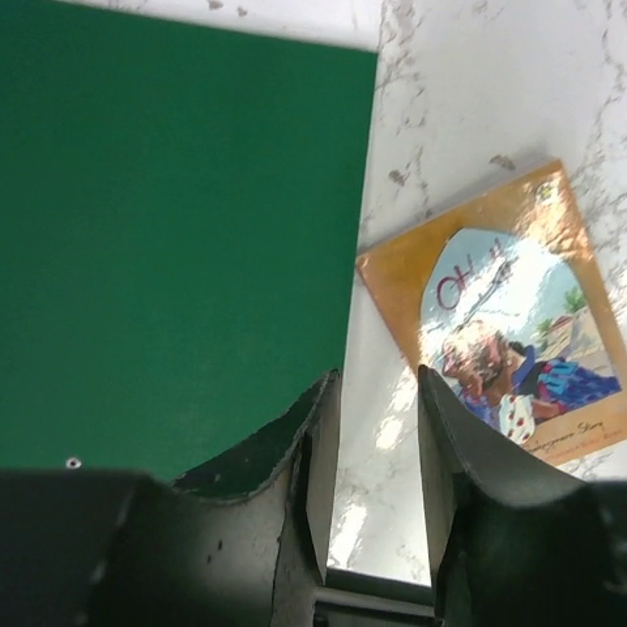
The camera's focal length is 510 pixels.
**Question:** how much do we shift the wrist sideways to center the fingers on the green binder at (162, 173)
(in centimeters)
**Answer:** 11.7 centimeters left

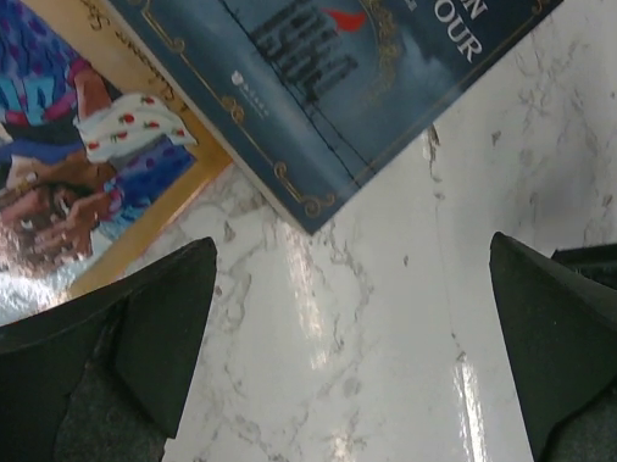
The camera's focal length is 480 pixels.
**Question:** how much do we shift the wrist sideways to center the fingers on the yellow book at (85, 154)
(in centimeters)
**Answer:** 12.0 centimeters left

